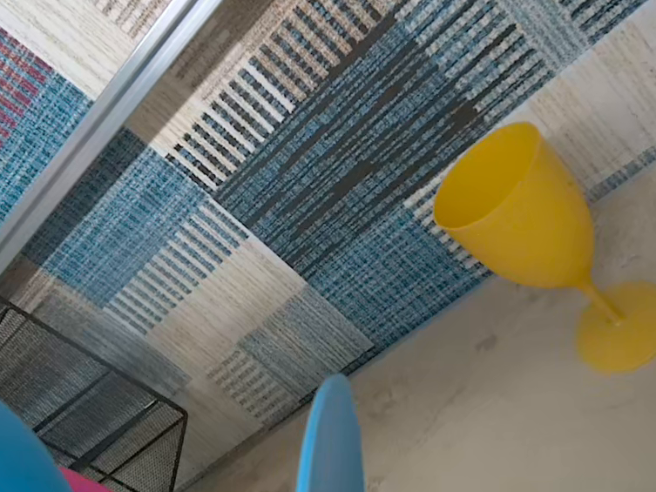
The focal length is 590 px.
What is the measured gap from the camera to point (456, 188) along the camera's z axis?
426 millimetres

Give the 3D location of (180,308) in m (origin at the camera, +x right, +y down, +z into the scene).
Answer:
(-0.178, 0.069, 0.699)

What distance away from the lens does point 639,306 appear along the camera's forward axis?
1.487 ft

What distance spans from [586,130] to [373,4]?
0.740 feet

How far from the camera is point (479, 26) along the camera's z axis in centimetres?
51.1

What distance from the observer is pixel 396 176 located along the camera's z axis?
59.2 cm

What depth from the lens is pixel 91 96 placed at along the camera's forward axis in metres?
0.55

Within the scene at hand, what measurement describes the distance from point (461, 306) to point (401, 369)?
0.09 m

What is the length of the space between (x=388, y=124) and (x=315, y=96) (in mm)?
75

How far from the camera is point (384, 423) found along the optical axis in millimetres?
594

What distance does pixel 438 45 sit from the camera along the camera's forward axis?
1.709 ft

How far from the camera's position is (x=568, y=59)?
0.52 m

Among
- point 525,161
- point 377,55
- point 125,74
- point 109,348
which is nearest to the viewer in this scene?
point 525,161

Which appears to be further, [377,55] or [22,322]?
[22,322]

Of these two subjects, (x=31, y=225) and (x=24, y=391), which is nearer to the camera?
(x=31, y=225)

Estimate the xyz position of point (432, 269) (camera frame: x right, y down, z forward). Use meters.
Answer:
(0.111, 0.022, 0.645)

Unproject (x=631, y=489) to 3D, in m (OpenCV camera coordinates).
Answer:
(0.186, 0.140, 0.383)

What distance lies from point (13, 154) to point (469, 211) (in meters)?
0.46

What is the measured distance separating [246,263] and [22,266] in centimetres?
26.8

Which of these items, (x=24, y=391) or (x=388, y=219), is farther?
(x=24, y=391)

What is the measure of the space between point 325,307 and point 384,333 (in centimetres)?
7.5

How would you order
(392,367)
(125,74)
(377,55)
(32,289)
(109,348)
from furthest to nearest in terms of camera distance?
(109,348) → (32,289) → (392,367) → (377,55) → (125,74)

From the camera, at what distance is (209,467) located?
2.764 feet
